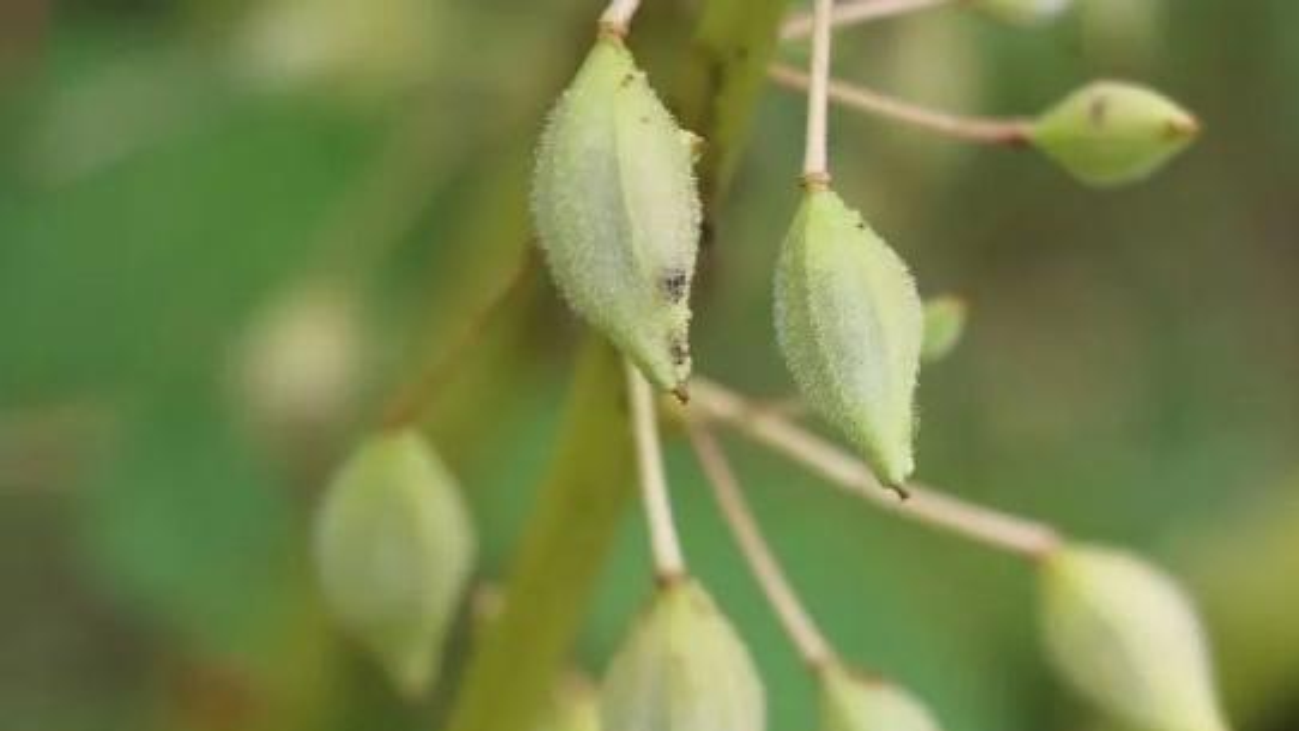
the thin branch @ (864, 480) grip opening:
1 mm
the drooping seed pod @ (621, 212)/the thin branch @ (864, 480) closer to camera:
the drooping seed pod
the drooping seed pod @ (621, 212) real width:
7 mm
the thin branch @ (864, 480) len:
18 mm
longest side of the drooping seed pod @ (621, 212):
14 mm
